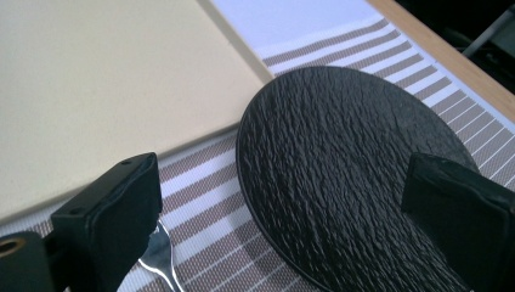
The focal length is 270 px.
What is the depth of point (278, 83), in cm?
23.8
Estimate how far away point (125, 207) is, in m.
0.069
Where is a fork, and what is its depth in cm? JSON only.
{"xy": [156, 260], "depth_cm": 16.5}
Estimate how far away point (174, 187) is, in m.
0.195
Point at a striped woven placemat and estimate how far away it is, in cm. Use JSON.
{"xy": [227, 260], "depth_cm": 17.5}
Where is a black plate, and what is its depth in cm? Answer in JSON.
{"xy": [335, 127], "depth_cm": 24.1}
